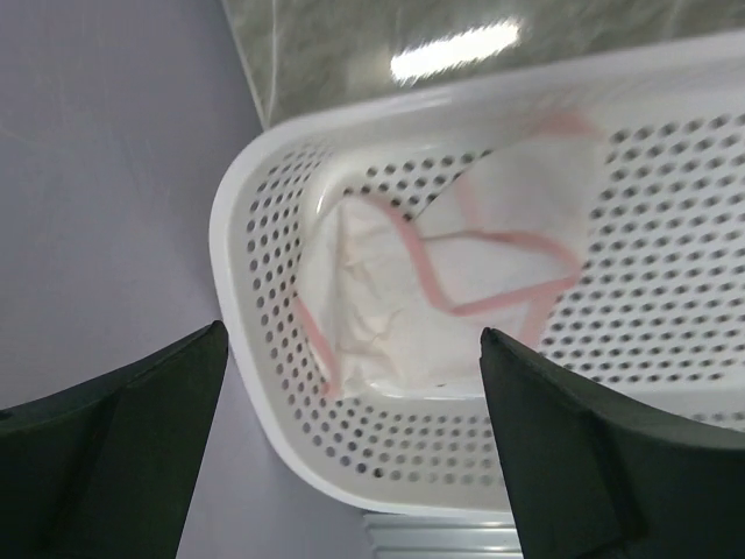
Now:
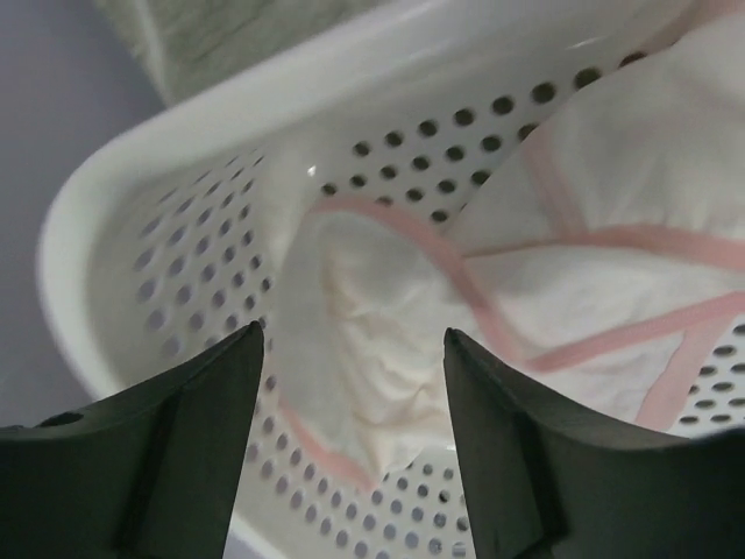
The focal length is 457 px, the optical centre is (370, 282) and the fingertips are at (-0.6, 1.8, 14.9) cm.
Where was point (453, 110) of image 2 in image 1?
[423, 158]
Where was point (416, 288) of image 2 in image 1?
[389, 252]
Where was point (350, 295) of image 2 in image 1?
[349, 250]
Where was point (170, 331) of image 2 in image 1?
[255, 255]
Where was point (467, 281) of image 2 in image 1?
[419, 254]
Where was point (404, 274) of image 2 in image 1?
[384, 242]
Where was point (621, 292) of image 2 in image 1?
[501, 272]
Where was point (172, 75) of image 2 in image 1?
[276, 115]
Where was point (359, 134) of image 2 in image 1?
[372, 163]
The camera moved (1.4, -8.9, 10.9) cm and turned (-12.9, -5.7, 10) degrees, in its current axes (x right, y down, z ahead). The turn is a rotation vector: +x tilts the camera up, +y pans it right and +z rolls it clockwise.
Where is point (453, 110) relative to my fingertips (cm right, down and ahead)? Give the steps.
Same point in image 1: (423, 158)
Lens distortion: small
Without the rotation = (423, 158) rotated by (12.9, 5.7, -10) degrees = (442, 23)
Disparity in y = 23 - 110 = -87 px
Pixels from centre = 23 - 282 = -259 px
Depth = (focal length * move down - pixels from centre * move ahead) / disparity = (457 * (-8.9) - (-259) * 10.9) / (-87) = (-4067.3 - (-2823.1)) / (-87) = -1244.2 / (-87) = 14.3 cm
Right of the camera = (x - centre x) * depth / focal length = (453 - 370) * 14.3 / 457 = 2.6 cm
Down from the camera = (y - centre y) * depth / focal length = (110 - 282) * 14.3 / 457 = -5.4 cm
Offset = (right, down, depth) - fingertips = (2.6, -5.4, 14.3) - (-0.6, 1.8, 14.9) = (3.2, -7.2, -0.6) cm
Between the fingers? no
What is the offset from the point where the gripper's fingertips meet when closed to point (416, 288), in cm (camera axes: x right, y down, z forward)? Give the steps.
Same point in image 1: (389, 252)
Lens distortion: small
Without the rotation = (389, 252) rotated by (12.9, 5.7, -10) degrees = (422, 138)
Disparity in y = 138 - 288 = -150 px
Pixels from centre = 138 - 282 = -144 px
Depth = (focal length * move down - pixels from centre * move ahead) / disparity = (457 * (-8.9) - (-144) * 10.9) / (-150) = (-4067.3 - (-1569.6)) / (-150) = -2497.7 / (-150) = 16.7 cm
Right of the camera = (x - centre x) * depth / focal length = (416 - 370) * 16.7 / 457 = 1.7 cm
Down from the camera = (y - centre y) * depth / focal length = (288 - 282) * 16.7 / 457 = 0.2 cm
Offset = (right, down, depth) - fingertips = (1.7, 0.2, 16.7) - (-0.6, 1.8, 14.9) = (2.3, -1.6, 1.8) cm
Between the fingers? no
